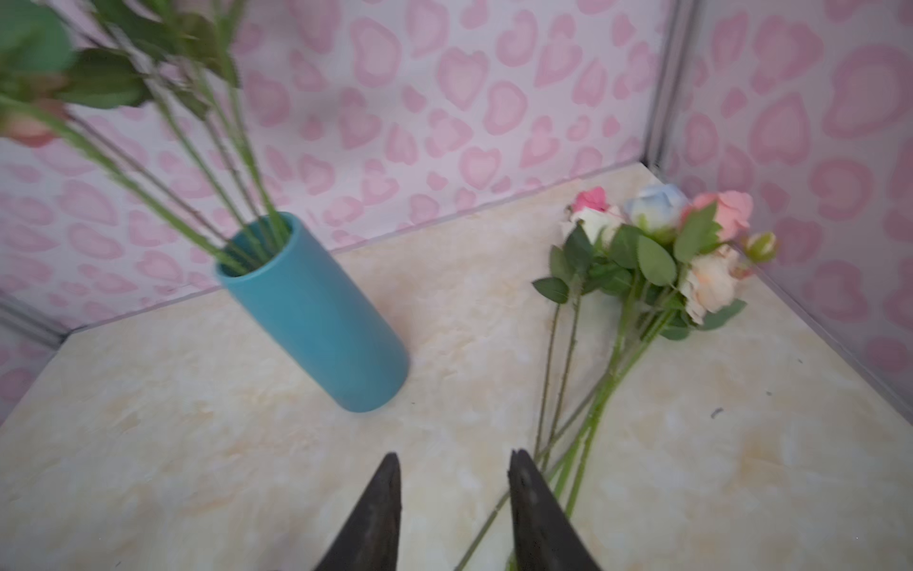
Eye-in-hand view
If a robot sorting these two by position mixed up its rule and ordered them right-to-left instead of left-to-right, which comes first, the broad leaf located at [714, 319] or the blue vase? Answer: the broad leaf
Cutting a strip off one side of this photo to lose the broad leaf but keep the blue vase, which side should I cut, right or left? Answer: right
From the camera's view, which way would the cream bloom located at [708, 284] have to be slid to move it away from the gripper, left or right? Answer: right
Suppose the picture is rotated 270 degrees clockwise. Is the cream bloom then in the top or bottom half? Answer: top
